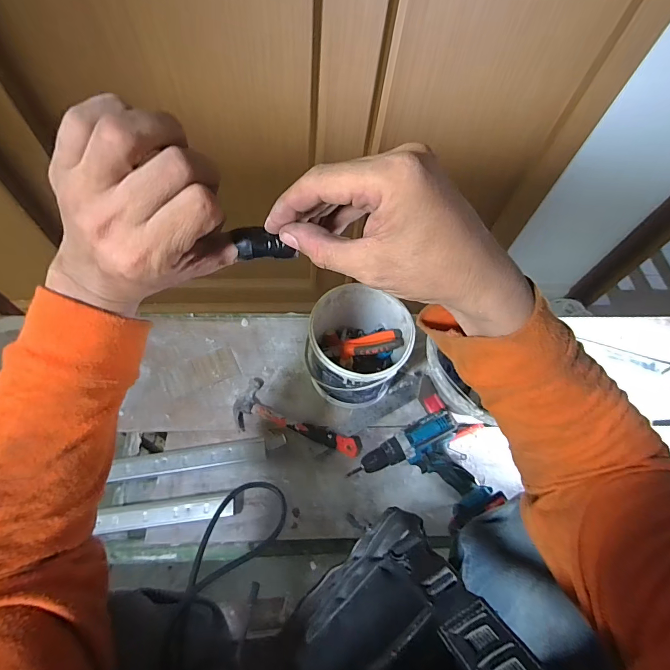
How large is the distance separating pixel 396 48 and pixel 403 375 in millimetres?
1125

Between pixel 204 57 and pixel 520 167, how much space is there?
1437 mm

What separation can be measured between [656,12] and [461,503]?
5.330 ft

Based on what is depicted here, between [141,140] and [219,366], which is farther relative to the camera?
[219,366]

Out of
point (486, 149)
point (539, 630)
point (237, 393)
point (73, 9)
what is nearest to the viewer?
point (539, 630)

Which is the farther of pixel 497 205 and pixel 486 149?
pixel 497 205

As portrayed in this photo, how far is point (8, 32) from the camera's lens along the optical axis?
126.9 cm

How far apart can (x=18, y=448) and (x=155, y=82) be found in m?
1.612

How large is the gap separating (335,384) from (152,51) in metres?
1.421

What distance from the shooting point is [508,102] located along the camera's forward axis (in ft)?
5.163

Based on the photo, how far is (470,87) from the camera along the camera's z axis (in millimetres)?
1531

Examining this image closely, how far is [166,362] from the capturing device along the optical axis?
2.601 feet

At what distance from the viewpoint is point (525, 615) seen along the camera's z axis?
0.324m

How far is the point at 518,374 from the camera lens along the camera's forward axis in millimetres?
265

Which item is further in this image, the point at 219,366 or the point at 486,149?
the point at 486,149

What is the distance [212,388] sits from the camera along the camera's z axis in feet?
2.560

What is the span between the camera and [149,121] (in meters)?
0.177

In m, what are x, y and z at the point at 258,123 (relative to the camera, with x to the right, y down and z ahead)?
(-0.310, -0.862, 1.552)

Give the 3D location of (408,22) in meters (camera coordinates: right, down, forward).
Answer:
(0.249, -1.058, 1.288)

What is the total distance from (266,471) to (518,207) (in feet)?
6.265

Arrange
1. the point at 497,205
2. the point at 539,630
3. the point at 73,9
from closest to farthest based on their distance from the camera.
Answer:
the point at 539,630, the point at 73,9, the point at 497,205

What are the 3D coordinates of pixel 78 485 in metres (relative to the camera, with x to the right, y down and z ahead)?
(-0.180, 0.105, 0.266)

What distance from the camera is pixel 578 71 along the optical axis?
1.424 metres
